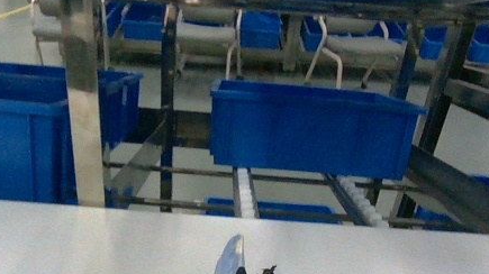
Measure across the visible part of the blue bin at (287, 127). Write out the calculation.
Physical size: about 44.8 cm
Edge pixels: (211, 121), (411, 138)
Size in the image = sqrt((411 - 211)^2 + (138 - 121)^2) = 201 px
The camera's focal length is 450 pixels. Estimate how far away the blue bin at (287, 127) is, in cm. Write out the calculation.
Depth = focal length * physical size / size in the image = 450 * 44.8 / 201 = 100.3 cm
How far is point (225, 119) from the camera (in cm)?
101.1
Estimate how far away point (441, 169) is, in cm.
98.8
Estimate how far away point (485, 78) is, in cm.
105.7
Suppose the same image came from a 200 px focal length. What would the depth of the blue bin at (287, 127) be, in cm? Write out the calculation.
Depth = focal length * physical size / size in the image = 200 * 44.8 / 201 = 44.6 cm
